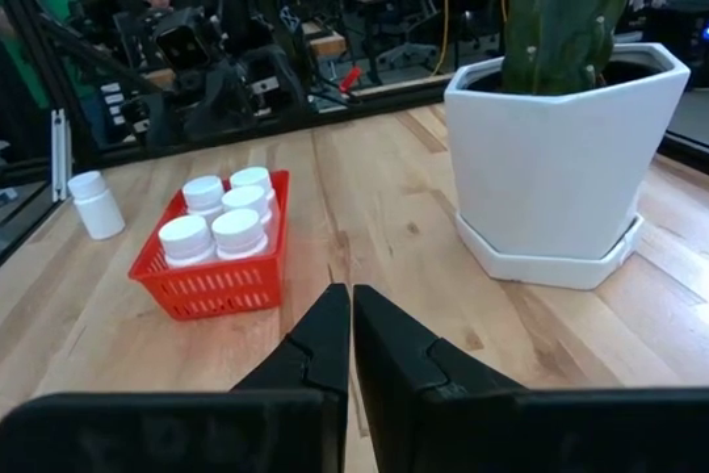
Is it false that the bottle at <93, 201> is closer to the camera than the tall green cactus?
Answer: yes
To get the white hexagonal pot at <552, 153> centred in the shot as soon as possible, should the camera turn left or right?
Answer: right
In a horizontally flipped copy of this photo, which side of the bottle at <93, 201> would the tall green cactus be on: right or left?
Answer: left
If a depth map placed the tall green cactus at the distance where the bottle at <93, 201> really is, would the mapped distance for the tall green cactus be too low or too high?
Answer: too high
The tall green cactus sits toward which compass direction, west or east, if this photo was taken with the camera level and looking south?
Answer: west
